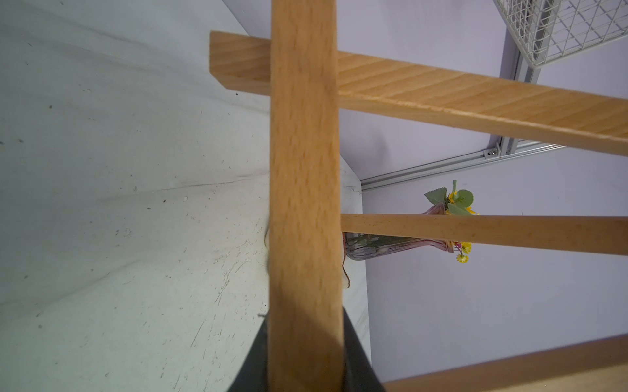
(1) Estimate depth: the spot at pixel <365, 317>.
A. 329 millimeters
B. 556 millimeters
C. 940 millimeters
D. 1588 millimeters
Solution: B. 556 millimeters
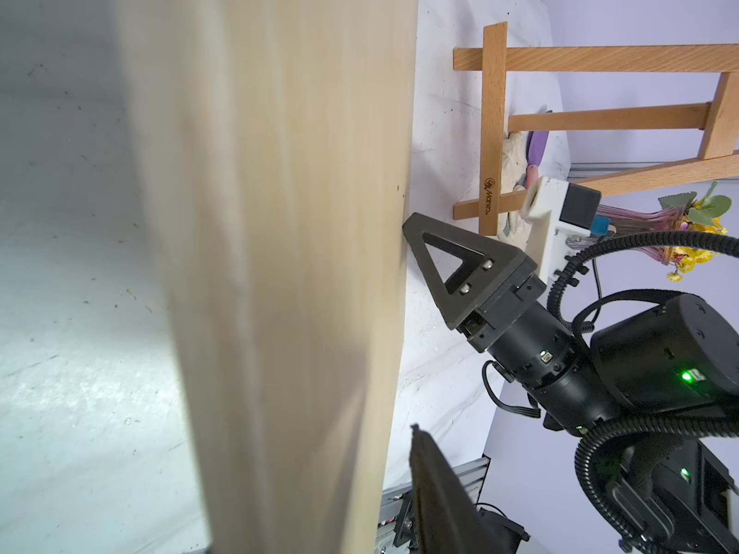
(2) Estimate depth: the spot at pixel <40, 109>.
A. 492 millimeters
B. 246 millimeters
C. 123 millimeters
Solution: C. 123 millimeters
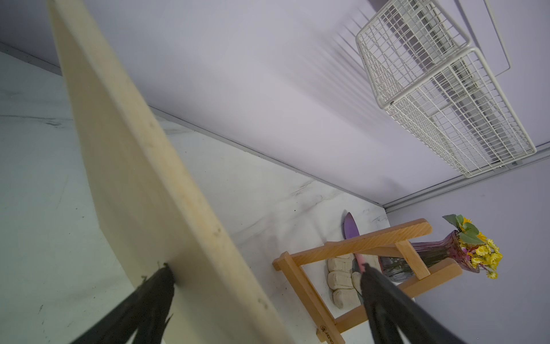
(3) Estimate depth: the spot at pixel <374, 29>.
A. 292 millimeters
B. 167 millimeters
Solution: A. 292 millimeters
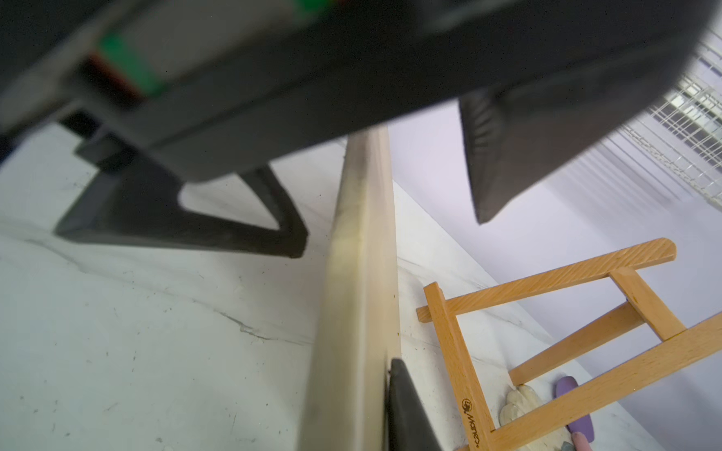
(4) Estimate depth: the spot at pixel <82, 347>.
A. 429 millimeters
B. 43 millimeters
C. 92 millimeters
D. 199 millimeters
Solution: D. 199 millimeters
